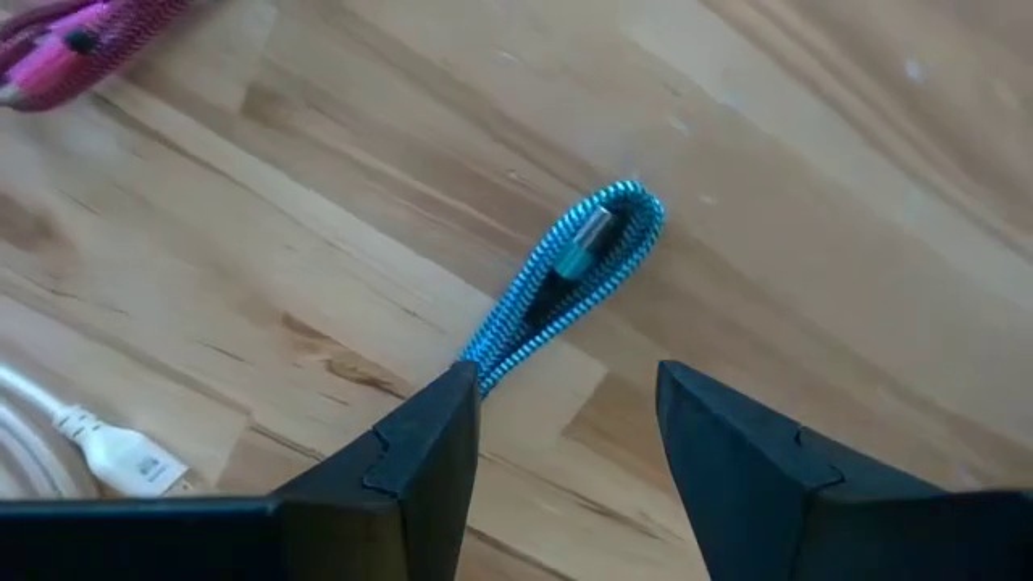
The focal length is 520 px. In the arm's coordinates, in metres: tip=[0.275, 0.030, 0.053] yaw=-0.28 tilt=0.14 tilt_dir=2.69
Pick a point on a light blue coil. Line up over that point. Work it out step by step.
Light blue coil: at (507, 339)
Where the gripper would land: (585, 288)
Offset right in the picture ≈ -0.025 m
Offset up in the picture ≈ -0.019 m
Picture right, in the arm's axes = (cos(yaw), sin(yaw)) = (cos(-0.28), sin(-0.28)) = (0.961, -0.276)
Picture up, in the arm's axes = (-sin(yaw), cos(yaw)) = (0.276, 0.961)
Move = offset right * picture right + offset up * picture up = -0.025 * (0.961, -0.276) + (-0.019) * (0.276, 0.961) = (-0.029, -0.011) m
Goal = tip + move = (0.275, 0.030) + (-0.029, -0.011) = (0.246, 0.019) m
Length of the move = sqrt((-0.029)^2 + (-0.011)^2) = 0.031 m
Lined up to begin with (within 0.02 m)? 0.031 >= 0.02, so no
